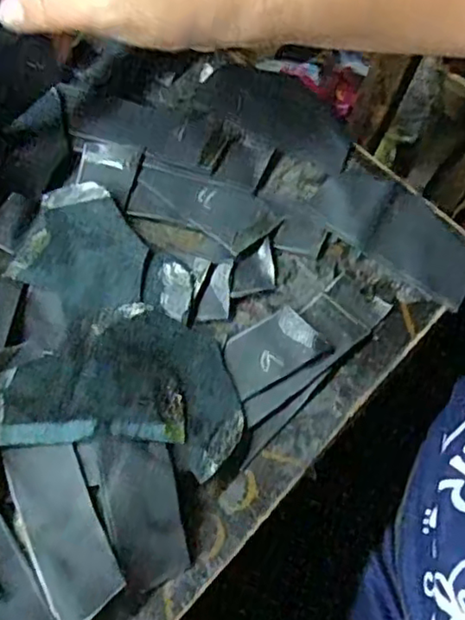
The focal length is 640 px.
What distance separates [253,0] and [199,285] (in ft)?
0.43

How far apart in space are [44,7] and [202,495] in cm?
22.5

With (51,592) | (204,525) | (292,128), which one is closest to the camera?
(51,592)

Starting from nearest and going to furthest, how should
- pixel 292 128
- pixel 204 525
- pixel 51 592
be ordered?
pixel 51 592 → pixel 204 525 → pixel 292 128

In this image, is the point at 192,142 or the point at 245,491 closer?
the point at 245,491

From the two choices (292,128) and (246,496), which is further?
(292,128)

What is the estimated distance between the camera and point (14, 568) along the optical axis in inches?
10.27

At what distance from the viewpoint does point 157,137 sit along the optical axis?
347mm

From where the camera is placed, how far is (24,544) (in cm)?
26.5

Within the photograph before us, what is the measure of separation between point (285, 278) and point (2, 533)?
0.573 ft

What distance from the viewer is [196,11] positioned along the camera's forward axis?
270 mm

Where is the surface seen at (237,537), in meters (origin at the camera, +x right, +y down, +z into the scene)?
(0.002, 0.102, 0.289)

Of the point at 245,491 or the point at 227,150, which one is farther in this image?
the point at 227,150

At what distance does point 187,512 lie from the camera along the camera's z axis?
28.9cm

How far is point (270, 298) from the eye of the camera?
0.32 meters

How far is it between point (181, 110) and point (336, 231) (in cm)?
11.0

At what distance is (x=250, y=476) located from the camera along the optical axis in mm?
295

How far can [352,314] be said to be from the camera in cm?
31.7

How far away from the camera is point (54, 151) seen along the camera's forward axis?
342mm

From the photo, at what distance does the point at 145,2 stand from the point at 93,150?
0.305 ft

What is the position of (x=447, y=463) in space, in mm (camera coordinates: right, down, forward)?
(101, 72, 304)

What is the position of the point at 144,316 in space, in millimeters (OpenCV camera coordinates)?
(-42, 3, 309)
